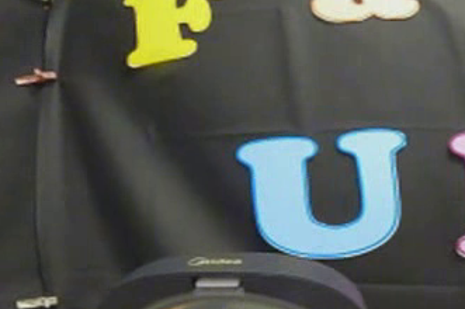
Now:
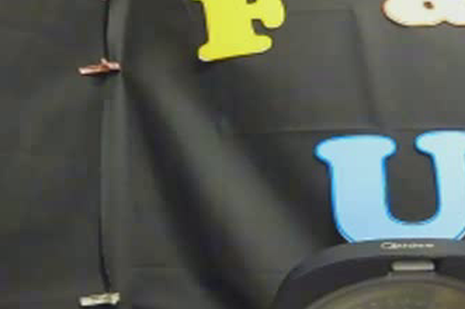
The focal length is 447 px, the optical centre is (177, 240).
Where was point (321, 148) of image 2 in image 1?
[242, 151]
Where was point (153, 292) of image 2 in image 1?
[88, 295]
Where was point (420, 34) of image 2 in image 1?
[347, 30]
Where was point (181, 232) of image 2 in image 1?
[112, 236]
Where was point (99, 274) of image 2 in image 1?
[36, 278]
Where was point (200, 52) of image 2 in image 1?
[129, 59]
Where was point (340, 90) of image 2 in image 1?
[263, 92]
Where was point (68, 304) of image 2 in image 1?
[5, 307]
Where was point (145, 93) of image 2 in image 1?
[79, 101]
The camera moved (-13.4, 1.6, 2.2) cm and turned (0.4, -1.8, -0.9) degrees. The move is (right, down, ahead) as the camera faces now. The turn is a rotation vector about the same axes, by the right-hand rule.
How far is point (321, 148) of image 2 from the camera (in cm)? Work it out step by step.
In image 1: (242, 151)
Lens distortion: too large to triangulate
Depth by eye ≈ 88.6 cm
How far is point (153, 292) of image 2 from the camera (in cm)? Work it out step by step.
In image 1: (88, 295)
Lens distortion: too large to triangulate
Depth by eye ≈ 110.4 cm
